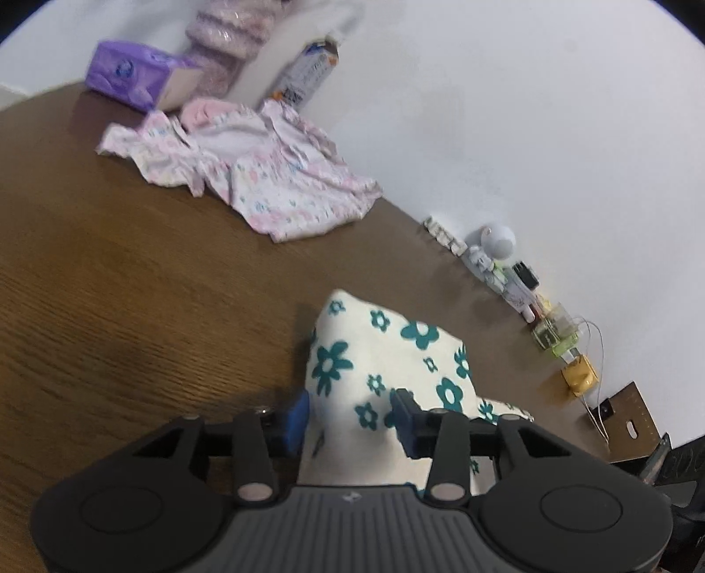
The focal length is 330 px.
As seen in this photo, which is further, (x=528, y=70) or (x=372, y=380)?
(x=528, y=70)

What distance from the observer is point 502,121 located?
52.4 cm

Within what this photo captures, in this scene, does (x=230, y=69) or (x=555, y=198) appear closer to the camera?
(x=230, y=69)

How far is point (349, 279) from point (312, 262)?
4.2 cm

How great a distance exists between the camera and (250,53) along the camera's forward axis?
1.181 ft

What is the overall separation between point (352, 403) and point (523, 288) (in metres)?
0.744

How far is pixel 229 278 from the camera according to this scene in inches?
8.47

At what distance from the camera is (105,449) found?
10.1 centimetres

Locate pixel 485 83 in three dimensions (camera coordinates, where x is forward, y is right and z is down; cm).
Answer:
(47.1, 25.4, -45.0)

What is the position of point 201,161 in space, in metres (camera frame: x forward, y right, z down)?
(0.262, -0.144, -0.150)

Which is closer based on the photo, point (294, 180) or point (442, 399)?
point (442, 399)

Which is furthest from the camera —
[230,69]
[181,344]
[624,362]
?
[624,362]

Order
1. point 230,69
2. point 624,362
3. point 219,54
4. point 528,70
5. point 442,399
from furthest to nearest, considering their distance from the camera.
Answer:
point 624,362 > point 528,70 > point 230,69 > point 219,54 > point 442,399

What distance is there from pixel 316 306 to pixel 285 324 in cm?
4.1

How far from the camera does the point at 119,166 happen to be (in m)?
0.203

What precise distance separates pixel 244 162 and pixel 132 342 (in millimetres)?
201

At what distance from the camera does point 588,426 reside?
2.053ft

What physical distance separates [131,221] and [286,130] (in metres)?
0.285

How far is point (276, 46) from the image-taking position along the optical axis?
0.410 m

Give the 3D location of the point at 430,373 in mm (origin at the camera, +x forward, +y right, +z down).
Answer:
(191, 46, 33)

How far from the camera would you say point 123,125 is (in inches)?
9.36

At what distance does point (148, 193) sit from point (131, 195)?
1.6cm

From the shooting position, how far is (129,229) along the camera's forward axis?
0.179 m
